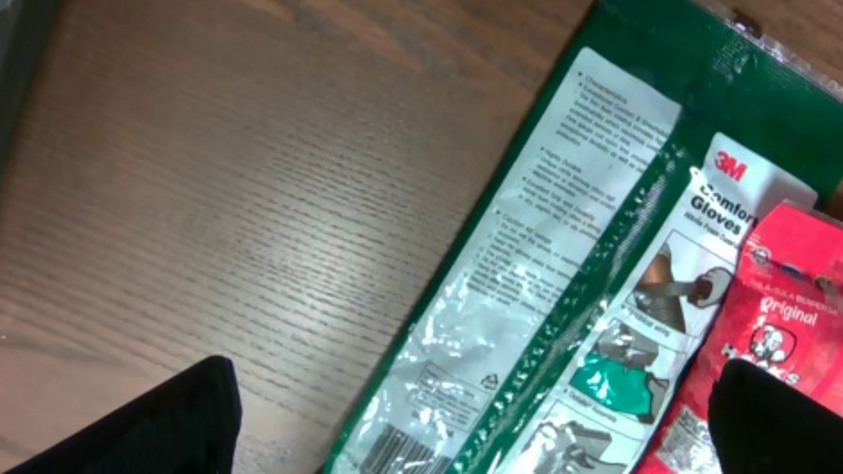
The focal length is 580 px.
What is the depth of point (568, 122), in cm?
24.8
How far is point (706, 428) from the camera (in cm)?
26.7
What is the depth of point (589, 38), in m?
0.248
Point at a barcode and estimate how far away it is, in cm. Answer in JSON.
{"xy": [401, 467], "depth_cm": 27.9}
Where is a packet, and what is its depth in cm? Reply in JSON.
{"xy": [688, 129], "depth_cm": 25.1}
